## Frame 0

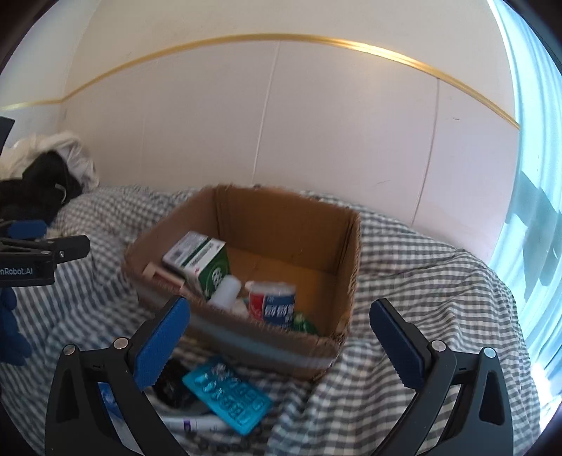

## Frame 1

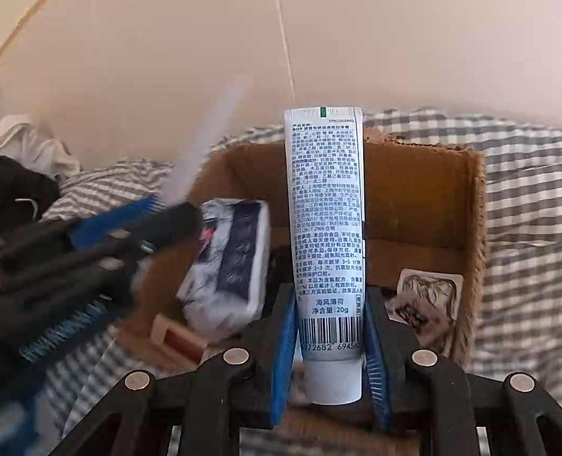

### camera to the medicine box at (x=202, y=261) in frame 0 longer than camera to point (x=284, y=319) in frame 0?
yes

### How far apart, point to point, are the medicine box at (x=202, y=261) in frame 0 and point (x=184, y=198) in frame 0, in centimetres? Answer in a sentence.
As the crow flies, the medicine box at (x=202, y=261) in frame 0 to point (x=184, y=198) in frame 0 is 21.4 cm.

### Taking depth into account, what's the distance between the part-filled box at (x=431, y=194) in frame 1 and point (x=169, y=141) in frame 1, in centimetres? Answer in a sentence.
In the real scene, the part-filled box at (x=431, y=194) in frame 1 and point (x=169, y=141) in frame 1 are separated by 47.8 cm, point to point.

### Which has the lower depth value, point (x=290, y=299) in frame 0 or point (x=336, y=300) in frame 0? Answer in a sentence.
In the comparison between point (x=290, y=299) in frame 0 and point (x=336, y=300) in frame 0, the closer to the camera is point (x=290, y=299) in frame 0.

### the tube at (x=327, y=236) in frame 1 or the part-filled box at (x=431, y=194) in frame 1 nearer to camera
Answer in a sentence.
From the camera's viewpoint, the closer of the tube at (x=327, y=236) in frame 1 and the part-filled box at (x=431, y=194) in frame 1 is the tube.

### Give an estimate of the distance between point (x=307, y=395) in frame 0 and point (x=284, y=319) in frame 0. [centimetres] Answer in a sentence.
The 3D distance between point (x=307, y=395) in frame 0 and point (x=284, y=319) in frame 0 comes to 10.8 cm.

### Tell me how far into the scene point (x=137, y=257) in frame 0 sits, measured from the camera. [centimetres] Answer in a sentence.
Point (x=137, y=257) in frame 0 lies at roughly 24.4 cm from the camera.

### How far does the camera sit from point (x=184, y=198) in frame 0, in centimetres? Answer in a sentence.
The range from the camera to point (x=184, y=198) in frame 0 is 44.3 cm.

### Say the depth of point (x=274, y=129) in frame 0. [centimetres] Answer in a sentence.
Point (x=274, y=129) in frame 0 has a depth from the camera of 44.0 cm.

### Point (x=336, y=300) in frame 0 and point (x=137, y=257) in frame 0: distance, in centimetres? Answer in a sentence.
Measured point to point, point (x=336, y=300) in frame 0 and point (x=137, y=257) in frame 0 are 29.0 cm apart.

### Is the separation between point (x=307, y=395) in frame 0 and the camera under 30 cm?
yes

